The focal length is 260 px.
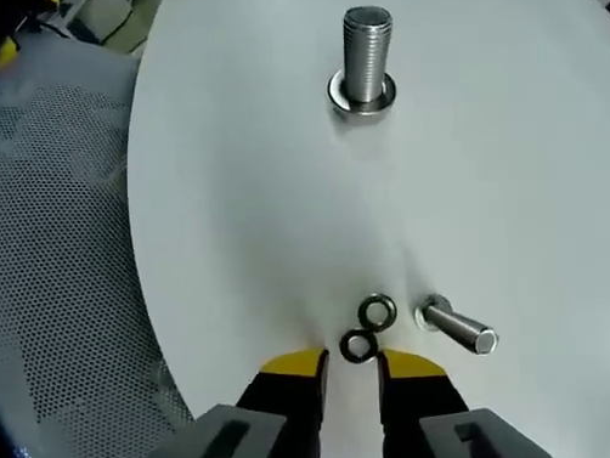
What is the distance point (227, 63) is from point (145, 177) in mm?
99

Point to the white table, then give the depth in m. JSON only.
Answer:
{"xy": [542, 129], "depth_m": 0.112}

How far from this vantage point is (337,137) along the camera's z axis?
0.434ft

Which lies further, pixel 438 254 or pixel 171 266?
pixel 171 266

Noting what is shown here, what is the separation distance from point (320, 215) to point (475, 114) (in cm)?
11.5

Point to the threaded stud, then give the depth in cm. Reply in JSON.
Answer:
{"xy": [368, 56], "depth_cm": 8.6}

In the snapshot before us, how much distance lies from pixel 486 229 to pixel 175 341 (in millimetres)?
190

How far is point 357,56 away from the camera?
3.45 inches

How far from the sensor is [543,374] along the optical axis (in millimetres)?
89

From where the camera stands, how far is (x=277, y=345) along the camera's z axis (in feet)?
0.399

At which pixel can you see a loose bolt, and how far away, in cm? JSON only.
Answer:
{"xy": [458, 326], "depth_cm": 6.8}

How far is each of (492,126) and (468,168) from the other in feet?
0.128

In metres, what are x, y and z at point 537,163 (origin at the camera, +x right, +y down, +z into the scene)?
(0.145, -0.045, 0.110)

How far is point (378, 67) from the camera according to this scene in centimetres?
9.3

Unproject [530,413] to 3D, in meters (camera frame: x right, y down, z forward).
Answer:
(0.143, 0.124, 0.085)

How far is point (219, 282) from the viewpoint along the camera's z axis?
0.132m

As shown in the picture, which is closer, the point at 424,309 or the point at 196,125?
the point at 424,309

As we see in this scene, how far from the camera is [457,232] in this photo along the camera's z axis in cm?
11.5

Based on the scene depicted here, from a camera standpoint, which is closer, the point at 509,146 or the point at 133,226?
the point at 509,146

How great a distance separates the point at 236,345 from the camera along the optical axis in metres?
0.125
